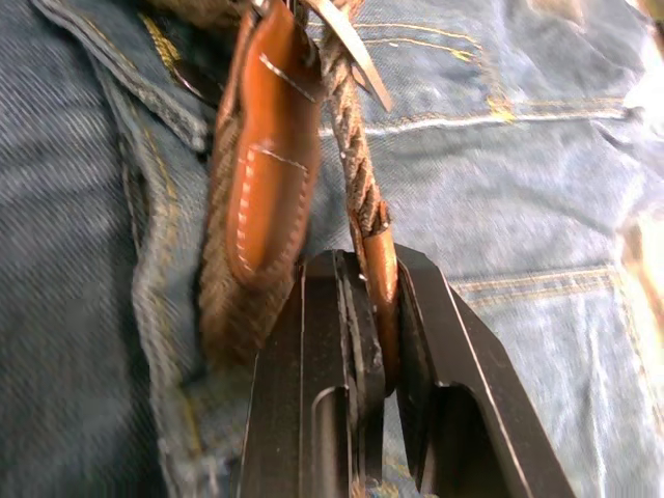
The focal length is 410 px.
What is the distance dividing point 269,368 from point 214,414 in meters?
0.04

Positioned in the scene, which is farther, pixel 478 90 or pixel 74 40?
pixel 478 90

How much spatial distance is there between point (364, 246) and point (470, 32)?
7.40 inches

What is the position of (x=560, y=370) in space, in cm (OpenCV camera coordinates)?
(10.3, 5.6, 18.1)

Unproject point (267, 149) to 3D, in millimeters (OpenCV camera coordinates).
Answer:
(-16, -23, 99)

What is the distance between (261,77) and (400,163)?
0.08 meters

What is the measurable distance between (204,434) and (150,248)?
0.141 feet

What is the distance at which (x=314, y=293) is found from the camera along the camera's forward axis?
2.93 inches

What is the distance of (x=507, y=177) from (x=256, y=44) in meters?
0.14

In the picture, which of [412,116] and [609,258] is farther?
[609,258]

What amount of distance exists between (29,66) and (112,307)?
0.213 ft

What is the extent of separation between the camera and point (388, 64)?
0.17 metres

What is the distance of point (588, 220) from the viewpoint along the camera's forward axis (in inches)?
8.68

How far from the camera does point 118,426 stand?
90 millimetres

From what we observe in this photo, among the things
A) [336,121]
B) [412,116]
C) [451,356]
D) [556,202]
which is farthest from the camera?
[556,202]

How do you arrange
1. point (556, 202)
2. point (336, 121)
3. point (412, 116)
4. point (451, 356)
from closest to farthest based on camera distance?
point (451, 356)
point (336, 121)
point (412, 116)
point (556, 202)

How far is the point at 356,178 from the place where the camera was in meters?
0.08

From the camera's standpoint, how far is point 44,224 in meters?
0.10

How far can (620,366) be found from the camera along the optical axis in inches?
8.18

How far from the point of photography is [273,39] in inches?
3.69

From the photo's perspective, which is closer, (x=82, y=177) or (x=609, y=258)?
(x=82, y=177)

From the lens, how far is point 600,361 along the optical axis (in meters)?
0.20

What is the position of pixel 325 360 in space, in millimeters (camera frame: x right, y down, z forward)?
(-1, 17, 61)
